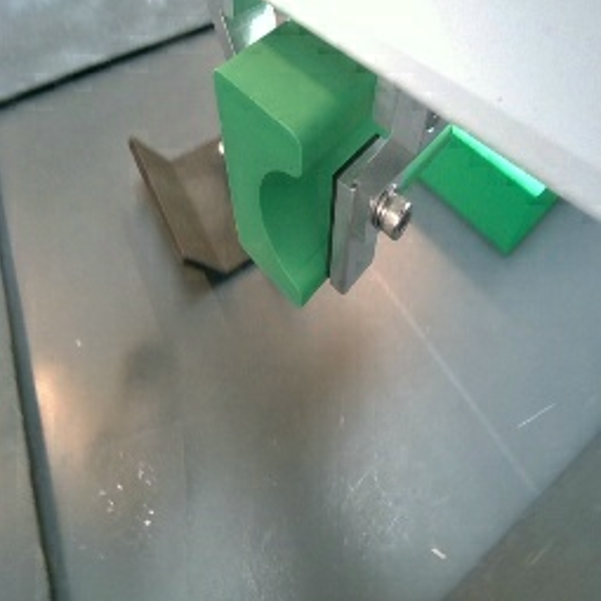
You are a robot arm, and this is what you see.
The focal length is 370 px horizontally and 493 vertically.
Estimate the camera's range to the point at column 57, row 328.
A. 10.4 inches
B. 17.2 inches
A.
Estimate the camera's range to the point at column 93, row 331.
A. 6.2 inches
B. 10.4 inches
B.
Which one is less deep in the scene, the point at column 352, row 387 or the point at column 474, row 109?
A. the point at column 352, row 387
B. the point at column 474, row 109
B.
